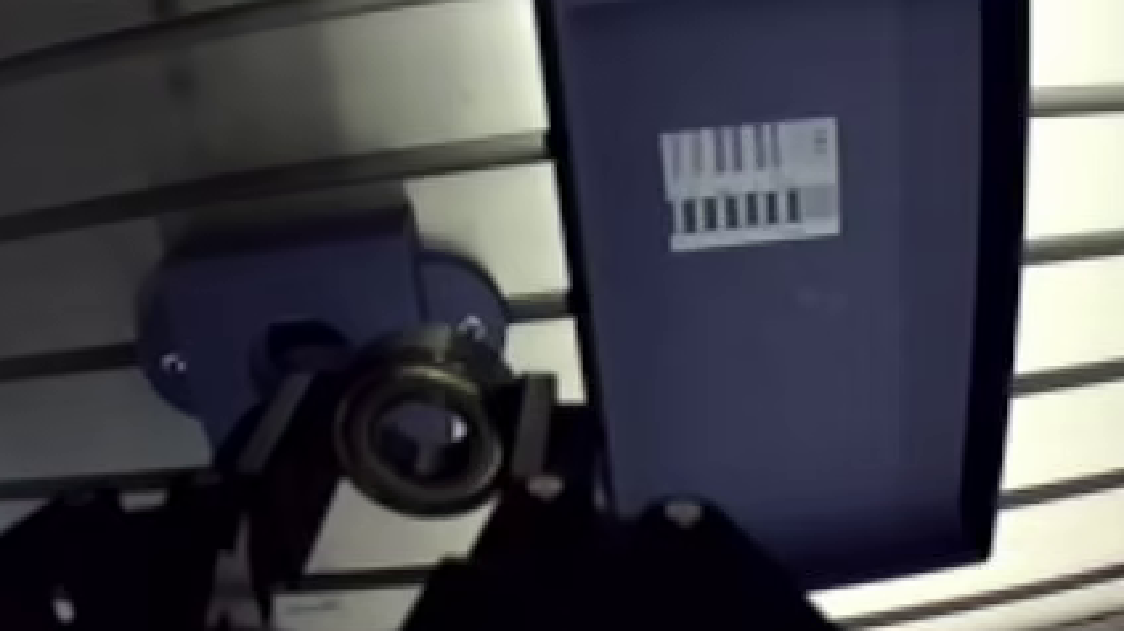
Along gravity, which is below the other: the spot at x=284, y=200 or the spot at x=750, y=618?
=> The spot at x=284, y=200
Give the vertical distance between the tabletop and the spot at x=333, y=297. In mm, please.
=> 22 mm
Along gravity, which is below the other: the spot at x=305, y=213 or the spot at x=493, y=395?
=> The spot at x=305, y=213
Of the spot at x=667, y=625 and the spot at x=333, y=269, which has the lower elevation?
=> The spot at x=333, y=269
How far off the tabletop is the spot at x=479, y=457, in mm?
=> 129 mm
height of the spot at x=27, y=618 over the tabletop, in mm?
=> 193 mm
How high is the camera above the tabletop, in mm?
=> 277 mm
